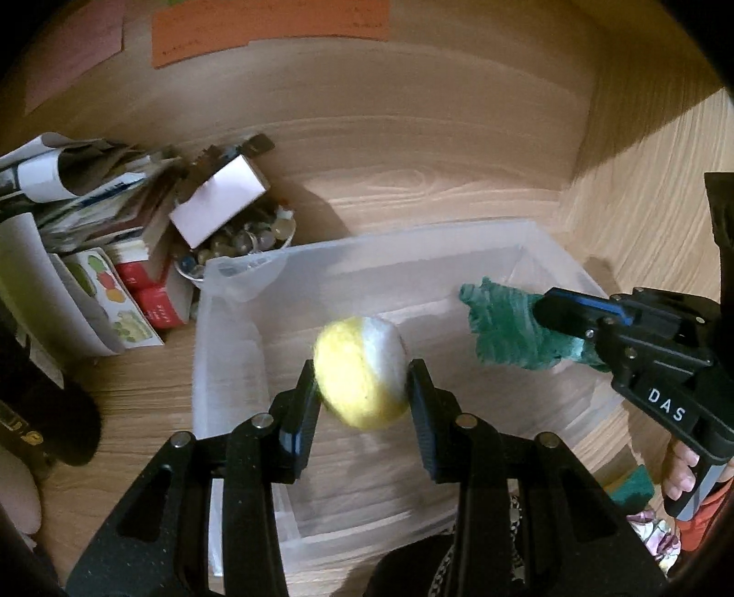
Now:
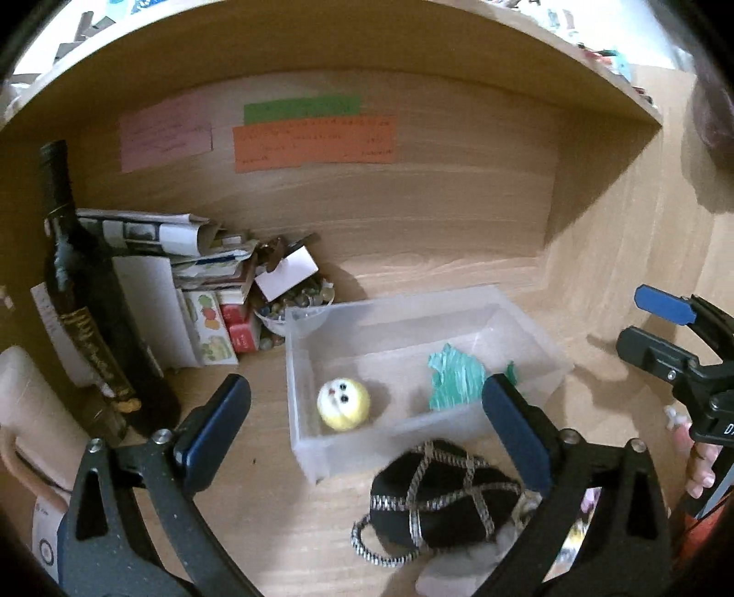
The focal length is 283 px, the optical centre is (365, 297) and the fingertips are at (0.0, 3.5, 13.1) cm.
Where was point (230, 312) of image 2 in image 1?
[133, 275]
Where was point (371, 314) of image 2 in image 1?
[353, 256]
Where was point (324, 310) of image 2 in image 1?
[276, 257]
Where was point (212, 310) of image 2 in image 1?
[108, 276]
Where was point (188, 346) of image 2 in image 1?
[90, 331]
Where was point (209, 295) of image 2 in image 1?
[96, 253]
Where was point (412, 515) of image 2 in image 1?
out of view
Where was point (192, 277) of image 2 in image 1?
[65, 231]
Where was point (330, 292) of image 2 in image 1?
[289, 226]
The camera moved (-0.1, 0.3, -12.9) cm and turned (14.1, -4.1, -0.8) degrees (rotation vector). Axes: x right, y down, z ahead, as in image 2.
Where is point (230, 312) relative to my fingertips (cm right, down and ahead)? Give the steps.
In image 1: (133, 275)
Lens distortion: too large to triangulate
Depth by eye ≈ 29.0 cm
Right of the camera ≈ -15.1 cm
Down from the camera ≈ 1.8 cm
Offset = (right, down, depth) - fingertips = (-15.1, 1.8, 29.0) - (0.0, 3.5, 13.1) = (-15.1, -1.7, 15.9) cm
Between the fingers? no
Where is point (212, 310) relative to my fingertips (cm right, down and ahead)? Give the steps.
In image 1: (108, 276)
Lens distortion: too large to triangulate
Depth by eye ≈ 27.6 cm
Right of the camera ≈ -16.7 cm
Down from the camera ≈ 1.5 cm
Offset = (right, down, depth) - fingertips = (-16.7, 1.5, 27.6) - (0.0, 3.5, 13.1) = (-16.7, -2.0, 14.5) cm
Between the fingers? no
